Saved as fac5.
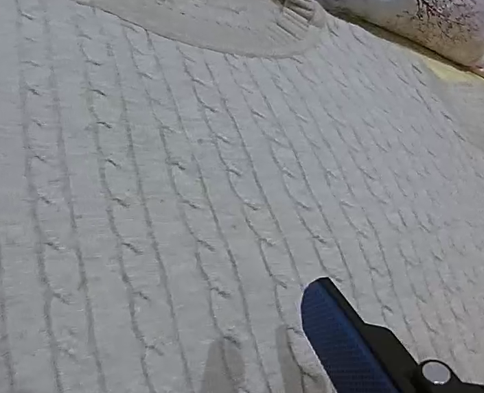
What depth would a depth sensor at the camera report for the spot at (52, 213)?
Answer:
5.1 inches
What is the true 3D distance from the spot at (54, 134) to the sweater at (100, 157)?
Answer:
0.8 inches
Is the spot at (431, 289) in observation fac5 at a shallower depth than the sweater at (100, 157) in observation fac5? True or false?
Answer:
false
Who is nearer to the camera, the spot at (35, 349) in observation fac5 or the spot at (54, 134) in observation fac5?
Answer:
the spot at (35, 349) in observation fac5
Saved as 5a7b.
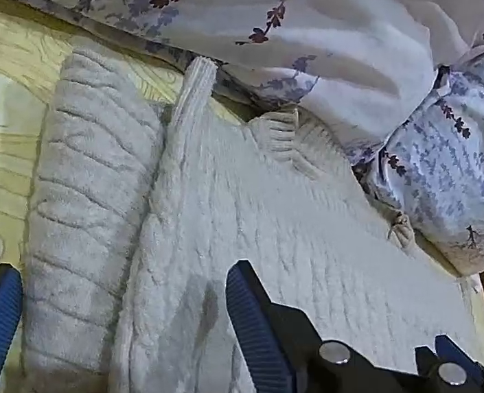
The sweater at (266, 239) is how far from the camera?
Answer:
6.9 inches
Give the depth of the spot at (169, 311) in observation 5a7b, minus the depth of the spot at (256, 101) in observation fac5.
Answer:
-4.0 inches
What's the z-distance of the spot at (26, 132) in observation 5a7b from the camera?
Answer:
5.2 inches
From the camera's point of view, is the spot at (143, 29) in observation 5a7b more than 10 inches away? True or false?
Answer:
false
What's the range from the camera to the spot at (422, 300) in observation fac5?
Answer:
7.5 inches
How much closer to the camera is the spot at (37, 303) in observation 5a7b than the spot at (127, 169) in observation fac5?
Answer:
2.2 inches
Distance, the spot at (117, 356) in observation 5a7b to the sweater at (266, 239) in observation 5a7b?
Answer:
3.5 inches
